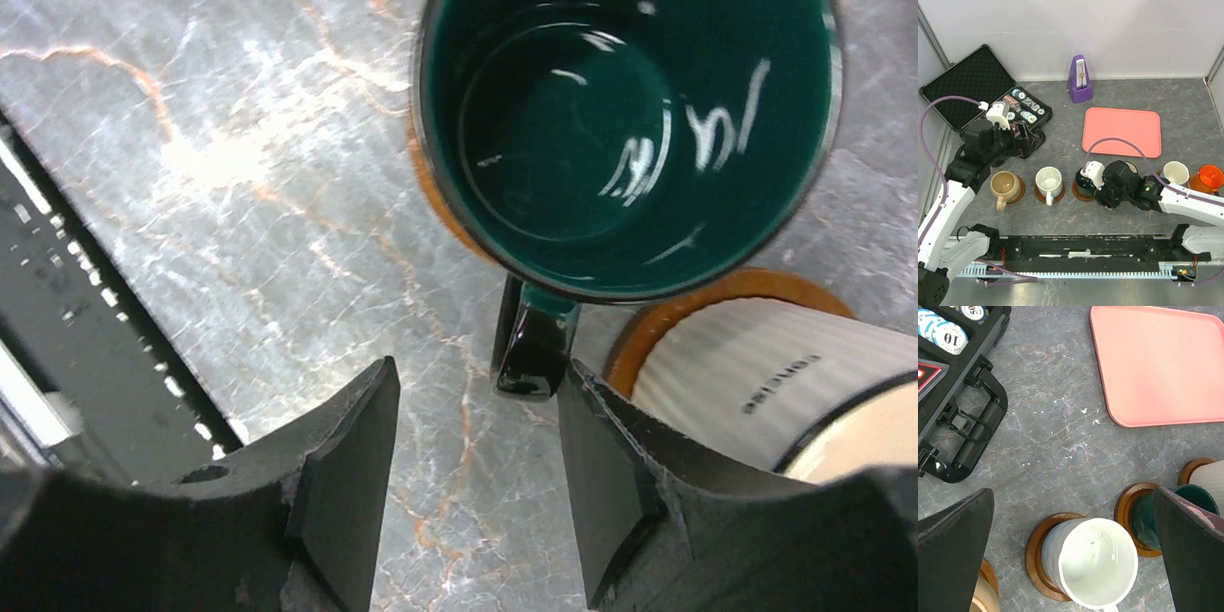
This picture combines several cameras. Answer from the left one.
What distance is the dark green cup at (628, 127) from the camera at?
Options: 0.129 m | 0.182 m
0.182 m
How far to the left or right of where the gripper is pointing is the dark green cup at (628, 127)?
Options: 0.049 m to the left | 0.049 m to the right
0.049 m to the right
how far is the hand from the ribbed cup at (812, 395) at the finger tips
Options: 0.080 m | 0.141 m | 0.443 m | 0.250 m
0.080 m
